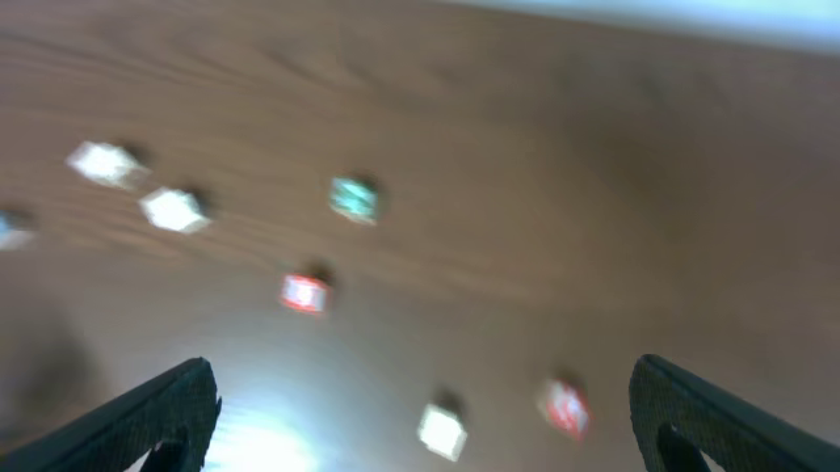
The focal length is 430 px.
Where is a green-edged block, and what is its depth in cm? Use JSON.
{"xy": [355, 198], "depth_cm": 42.8}
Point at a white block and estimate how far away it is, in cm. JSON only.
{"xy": [441, 433], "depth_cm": 39.5}
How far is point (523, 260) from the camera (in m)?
0.450
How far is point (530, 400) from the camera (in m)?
0.427
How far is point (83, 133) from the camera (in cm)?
46.7
